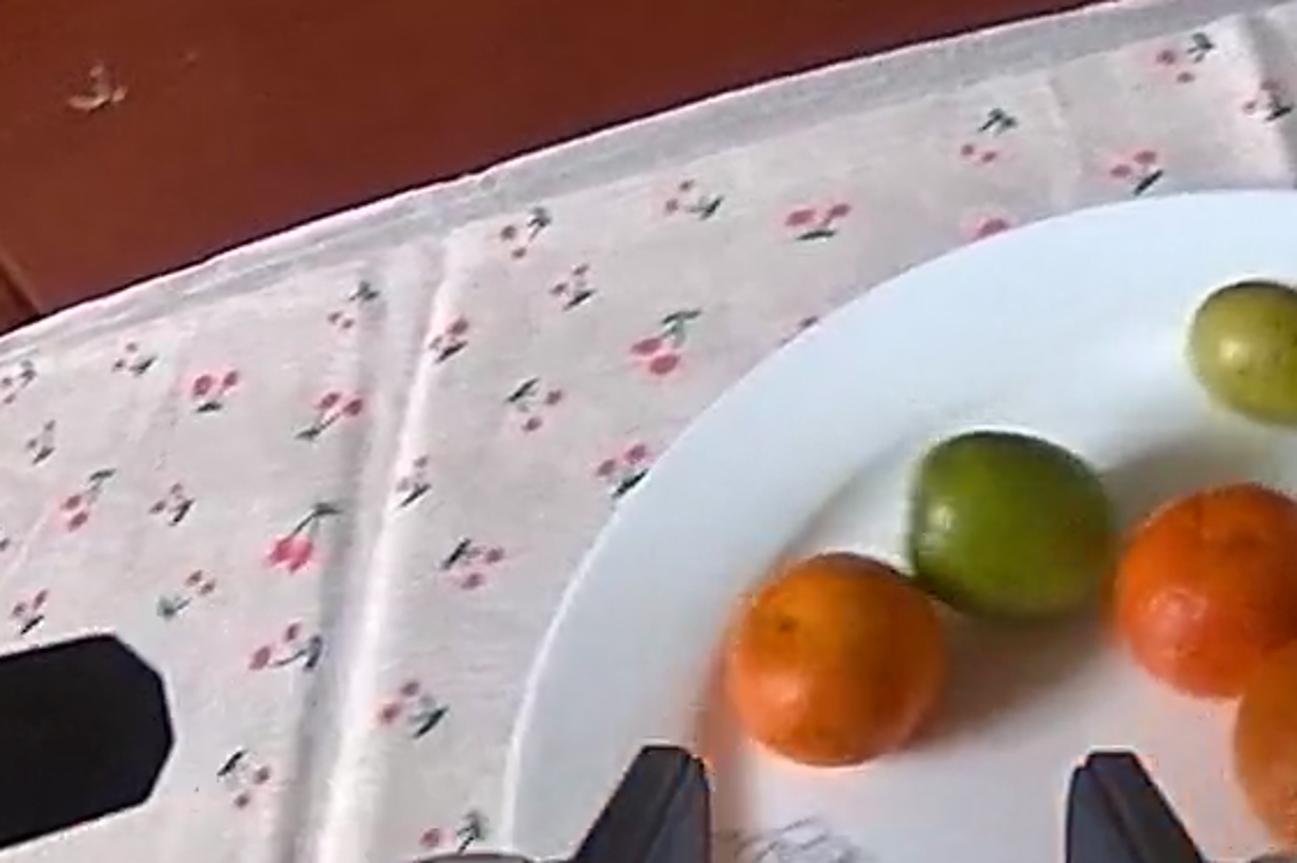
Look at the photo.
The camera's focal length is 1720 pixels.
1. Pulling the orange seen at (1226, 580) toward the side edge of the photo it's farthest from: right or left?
Left
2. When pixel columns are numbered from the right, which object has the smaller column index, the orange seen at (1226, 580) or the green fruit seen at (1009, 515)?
The orange
